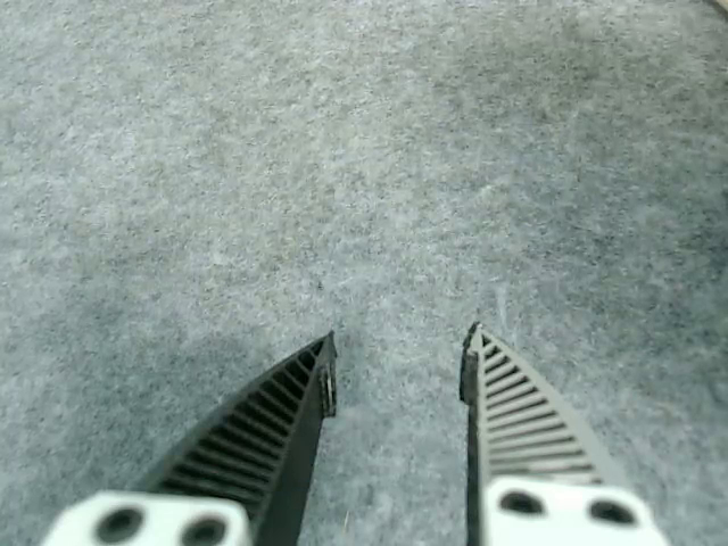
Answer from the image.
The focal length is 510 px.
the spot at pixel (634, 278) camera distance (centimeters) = 18
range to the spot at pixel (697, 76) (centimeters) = 21
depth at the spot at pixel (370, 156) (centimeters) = 22
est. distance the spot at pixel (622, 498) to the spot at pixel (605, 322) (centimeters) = 11
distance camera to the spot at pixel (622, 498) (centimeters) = 7
